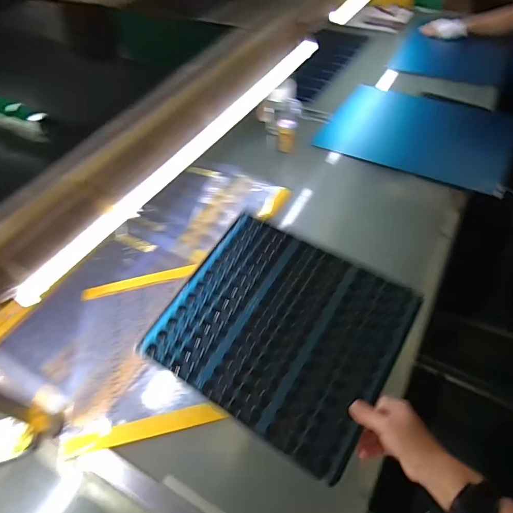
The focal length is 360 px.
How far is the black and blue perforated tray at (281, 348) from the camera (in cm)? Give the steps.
Opposite edges: (175, 294), (381, 392)
Actual size ≈ 36.4 cm
Size in the image = √((381 - 175)² + (392 - 294)²) = 228 px
Depth = focal length · actual size / size in the image = 360 · 36.4 / 228 = 57.5 cm
